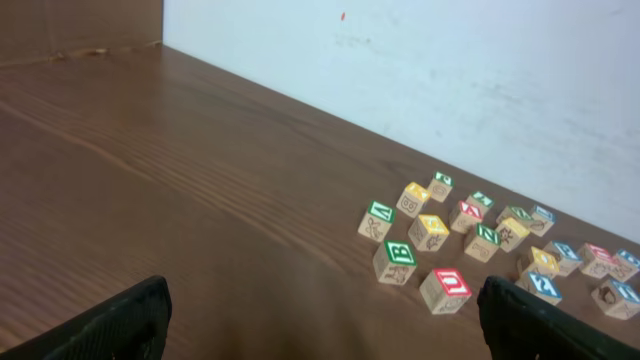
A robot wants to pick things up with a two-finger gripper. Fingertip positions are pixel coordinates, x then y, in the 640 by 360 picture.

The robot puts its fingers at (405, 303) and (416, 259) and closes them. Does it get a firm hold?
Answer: No

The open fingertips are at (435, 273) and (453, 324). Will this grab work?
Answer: Yes

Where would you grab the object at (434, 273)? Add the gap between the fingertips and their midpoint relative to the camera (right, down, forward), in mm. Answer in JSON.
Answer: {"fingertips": [[424, 275], [455, 320]], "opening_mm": 51, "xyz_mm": [115, 113, 316]}

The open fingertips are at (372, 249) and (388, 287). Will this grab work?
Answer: Yes

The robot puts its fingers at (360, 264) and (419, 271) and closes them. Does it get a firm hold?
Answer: Yes

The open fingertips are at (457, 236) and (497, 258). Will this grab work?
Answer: Yes

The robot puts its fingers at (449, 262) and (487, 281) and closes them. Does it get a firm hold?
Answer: No

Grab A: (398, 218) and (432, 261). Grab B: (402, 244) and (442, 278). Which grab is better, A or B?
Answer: A

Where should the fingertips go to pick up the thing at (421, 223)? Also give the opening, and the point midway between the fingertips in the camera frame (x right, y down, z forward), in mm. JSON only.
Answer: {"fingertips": [[402, 225], [440, 255]], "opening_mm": 54, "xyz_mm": [115, 69, 380]}

